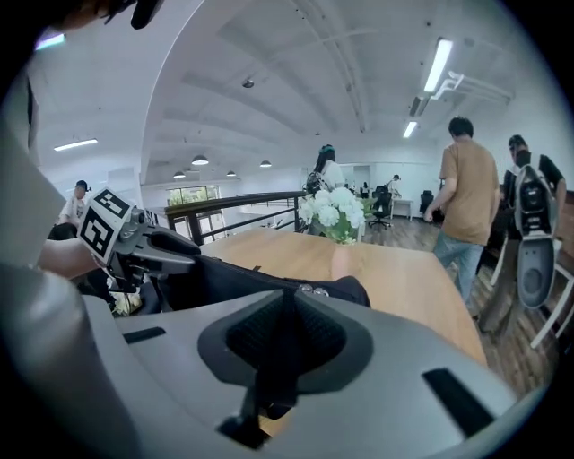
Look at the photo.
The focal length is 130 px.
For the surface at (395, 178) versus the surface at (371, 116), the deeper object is the surface at (395, 178).
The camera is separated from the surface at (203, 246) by 2.4 feet.
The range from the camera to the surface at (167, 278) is 0.6 feet.
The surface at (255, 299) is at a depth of 0.3 feet.
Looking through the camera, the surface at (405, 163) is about 12.5 feet away.
